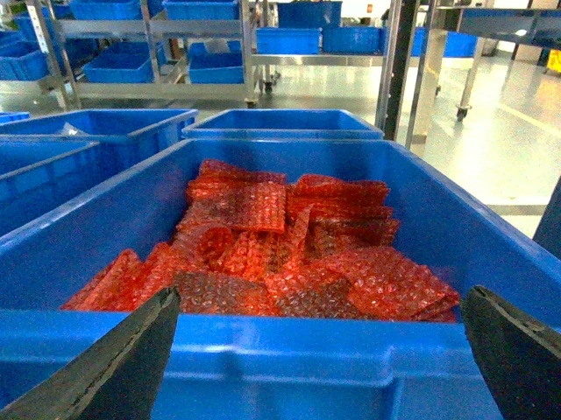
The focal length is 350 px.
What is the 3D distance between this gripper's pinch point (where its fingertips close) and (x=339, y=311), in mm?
186

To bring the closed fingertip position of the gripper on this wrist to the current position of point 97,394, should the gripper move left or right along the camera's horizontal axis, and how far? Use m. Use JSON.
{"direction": "left", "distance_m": 0.043}

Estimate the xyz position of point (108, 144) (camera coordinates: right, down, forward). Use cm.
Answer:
(-30.8, -12.6, 60.2)

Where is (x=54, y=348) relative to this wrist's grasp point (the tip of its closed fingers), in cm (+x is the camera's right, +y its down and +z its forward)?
(-10.8, 3.3, 4.8)

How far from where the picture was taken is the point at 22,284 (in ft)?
0.741

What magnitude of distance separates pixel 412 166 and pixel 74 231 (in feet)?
1.212

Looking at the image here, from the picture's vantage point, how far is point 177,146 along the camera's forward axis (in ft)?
1.721

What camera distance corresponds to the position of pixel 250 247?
397 millimetres

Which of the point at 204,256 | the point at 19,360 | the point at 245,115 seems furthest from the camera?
the point at 245,115

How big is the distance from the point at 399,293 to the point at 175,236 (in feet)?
1.009

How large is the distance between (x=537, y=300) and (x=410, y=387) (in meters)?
0.104

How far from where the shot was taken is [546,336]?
0.259 ft

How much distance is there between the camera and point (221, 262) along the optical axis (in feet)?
1.157

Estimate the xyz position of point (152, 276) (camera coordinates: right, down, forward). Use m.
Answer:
(-0.106, 0.046, 0.279)

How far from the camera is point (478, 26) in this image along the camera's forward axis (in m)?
0.629

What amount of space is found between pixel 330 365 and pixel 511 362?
7.4 cm

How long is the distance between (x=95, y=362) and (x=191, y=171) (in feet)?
1.690

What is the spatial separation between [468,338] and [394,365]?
5.0 centimetres

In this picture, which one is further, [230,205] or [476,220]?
[230,205]

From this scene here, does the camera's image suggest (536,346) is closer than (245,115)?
Yes

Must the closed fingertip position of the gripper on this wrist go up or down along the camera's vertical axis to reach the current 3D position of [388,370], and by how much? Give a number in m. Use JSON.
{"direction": "down", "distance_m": 0.039}

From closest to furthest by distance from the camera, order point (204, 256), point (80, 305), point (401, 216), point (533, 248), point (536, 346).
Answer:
point (536, 346)
point (533, 248)
point (80, 305)
point (204, 256)
point (401, 216)

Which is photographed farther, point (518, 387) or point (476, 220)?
point (476, 220)

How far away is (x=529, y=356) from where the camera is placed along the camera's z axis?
7.7cm

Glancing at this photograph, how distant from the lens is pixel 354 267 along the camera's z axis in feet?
1.044

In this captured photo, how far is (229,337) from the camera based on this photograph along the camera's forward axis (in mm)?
147

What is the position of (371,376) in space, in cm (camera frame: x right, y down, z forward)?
(3.4, 6.5, 14.2)
